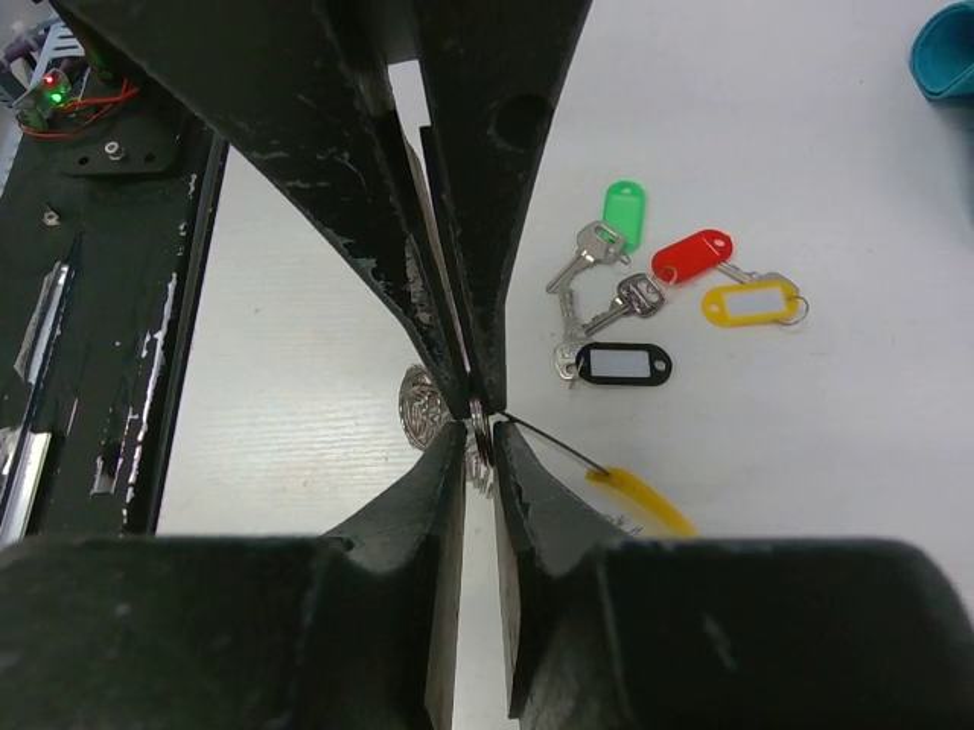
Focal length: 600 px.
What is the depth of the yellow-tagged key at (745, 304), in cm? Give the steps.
True size ≈ 4.8 cm
Edge pixels: (703, 310), (797, 297)
Apparent size = √((797 - 703)² + (310 - 297)²) = 95 px
Depth = focal length × true size / apparent size = 600 × 4.8 / 95 = 30.3 cm
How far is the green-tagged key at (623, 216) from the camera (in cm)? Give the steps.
True size ≈ 2.2 cm
Edge pixels: (602, 214), (643, 219)
Apparent size = √((643 - 602)² + (219 - 214)²) = 41 px
Depth = focal length × true size / apparent size = 600 × 2.2 / 41 = 32.2 cm
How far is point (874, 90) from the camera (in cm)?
36.1
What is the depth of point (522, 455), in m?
0.118
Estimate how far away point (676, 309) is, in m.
0.309
